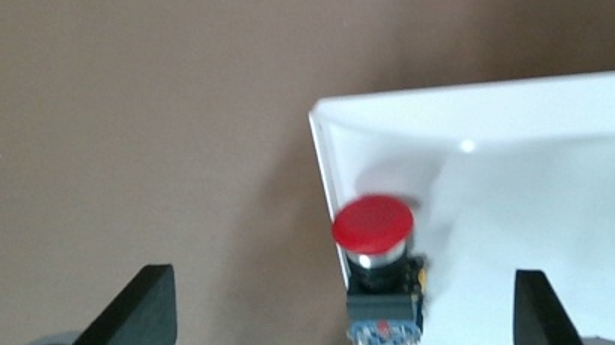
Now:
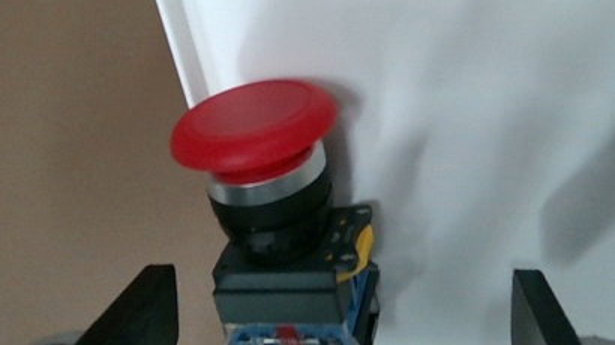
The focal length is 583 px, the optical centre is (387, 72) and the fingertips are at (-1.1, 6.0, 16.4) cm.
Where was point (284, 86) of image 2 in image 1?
[383, 202]
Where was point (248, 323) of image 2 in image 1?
[362, 320]
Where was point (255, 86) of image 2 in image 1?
[368, 201]
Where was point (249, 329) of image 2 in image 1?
[362, 323]
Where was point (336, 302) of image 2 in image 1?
[410, 310]
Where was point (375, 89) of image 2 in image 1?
[427, 200]
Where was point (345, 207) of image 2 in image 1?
[410, 257]
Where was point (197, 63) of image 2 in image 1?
[333, 185]
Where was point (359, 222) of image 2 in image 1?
[417, 267]
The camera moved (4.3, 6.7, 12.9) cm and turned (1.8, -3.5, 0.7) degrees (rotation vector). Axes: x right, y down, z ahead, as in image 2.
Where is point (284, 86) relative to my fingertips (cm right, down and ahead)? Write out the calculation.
Match in image 1: (383, 202)
Lens distortion: small
Without the rotation = (383, 202) rotated by (-1.8, 3.5, -0.7) degrees = (420, 221)
Parallax in x = 420 - 284 = 136 px
Pixels from centre = 420 - 387 = 33 px
Depth = (focal length * move right - pixels from centre * move ahead) / parallax = (583 * 4.3 - 33 * 12.9) / 136 = (2506.9 - 425.7) / 136 = 2081.2 / 136 = 15.3 cm
Right of the camera = (x - centre x) * depth / focal length = (284 - 387) * 15.3 / 583 = -2.7 cm
Down from the camera = (y - centre y) * depth / focal length = (86 - 72) * 15.3 / 583 = 0.4 cm
Offset = (right, down, depth) - fingertips = (-2.7, 0.4, 15.3) - (-1.1, 6.0, 16.4) = (-1.6, -5.6, -1.1) cm
If I closed now, would that point be between the fingertips? no
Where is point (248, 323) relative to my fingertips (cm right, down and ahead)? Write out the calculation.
Match in image 1: (362, 320)
Lens distortion: small
Without the rotation = (362, 320) rotated by (-1.8, 3.5, -0.7) degrees = (401, 342)
Parallax in x = 401 - 248 = 153 px
Pixels from centre = 401 - 387 = 14 px
Depth = (focal length * move right - pixels from centre * move ahead) / parallax = (583 * 4.3 - 14 * 12.9) / 153 = (2506.9 - 180.6) / 153 = 2326.3 / 153 = 15.2 cm
Right of the camera = (x - centre x) * depth / focal length = (248 - 387) * 15.2 / 583 = -3.6 cm
Down from the camera = (y - centre y) * depth / focal length = (323 - 72) * 15.2 / 583 = 6.5 cm
Offset = (right, down, depth) - fingertips = (-3.6, 6.5, 15.2) - (-1.1, 6.0, 16.4) = (-2.5, 0.5, -1.2) cm
If I closed now, would that point be between the fingertips? maybe
